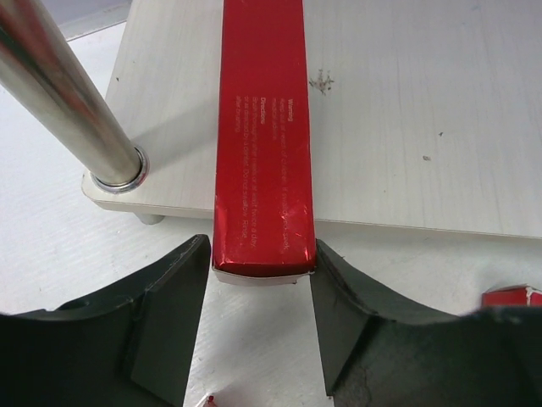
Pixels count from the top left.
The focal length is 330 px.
Splitting the photo down the middle, which half would be safe to throw away if the metal leg at (68, 93) is needed, left or right?
Answer:
right
Which side of the image centre has room free of the metal leg at (68, 93), left or right?
Answer:
right
